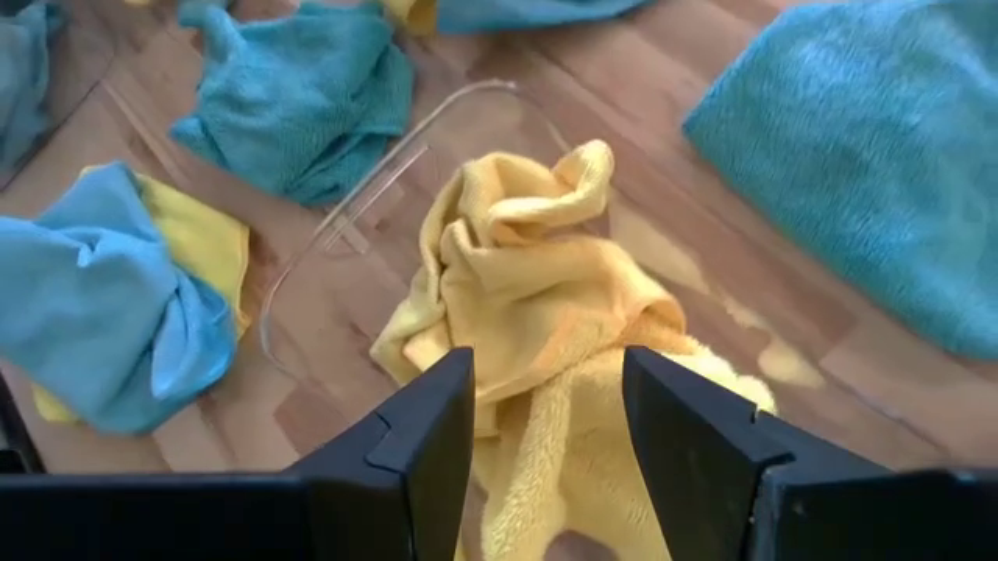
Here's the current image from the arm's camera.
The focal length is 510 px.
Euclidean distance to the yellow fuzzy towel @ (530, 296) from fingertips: 15 cm
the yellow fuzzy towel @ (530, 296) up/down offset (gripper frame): 4 cm down
